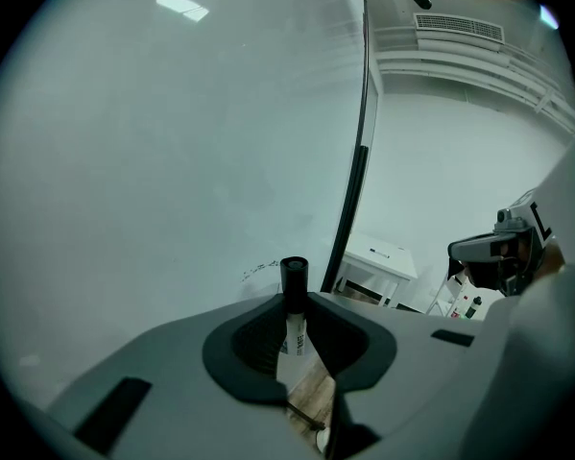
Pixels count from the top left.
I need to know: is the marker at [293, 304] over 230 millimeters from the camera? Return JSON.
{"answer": false}

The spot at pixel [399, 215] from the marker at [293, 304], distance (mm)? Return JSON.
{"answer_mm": 1747}

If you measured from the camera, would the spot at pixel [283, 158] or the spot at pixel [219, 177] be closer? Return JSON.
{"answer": "spot at pixel [219, 177]"}

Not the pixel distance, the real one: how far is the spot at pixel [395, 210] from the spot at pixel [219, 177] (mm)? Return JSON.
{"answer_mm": 1772}

